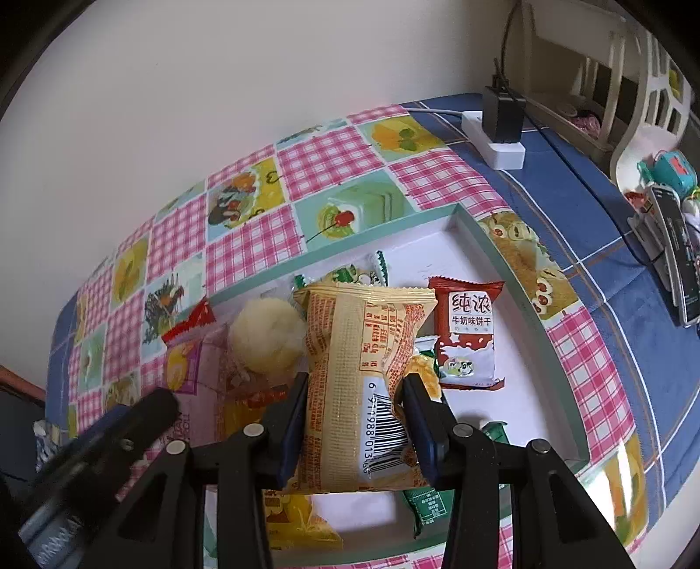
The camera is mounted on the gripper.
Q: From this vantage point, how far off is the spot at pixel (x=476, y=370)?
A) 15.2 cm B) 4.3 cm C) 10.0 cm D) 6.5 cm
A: A
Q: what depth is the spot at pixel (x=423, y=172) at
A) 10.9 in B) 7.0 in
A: A
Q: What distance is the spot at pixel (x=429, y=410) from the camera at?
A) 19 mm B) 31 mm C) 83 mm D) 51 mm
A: C
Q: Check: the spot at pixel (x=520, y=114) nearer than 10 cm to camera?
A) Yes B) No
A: B
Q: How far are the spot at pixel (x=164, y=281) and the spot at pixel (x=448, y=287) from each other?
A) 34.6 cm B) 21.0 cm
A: A
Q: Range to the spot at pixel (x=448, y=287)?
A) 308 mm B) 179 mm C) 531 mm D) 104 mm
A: B
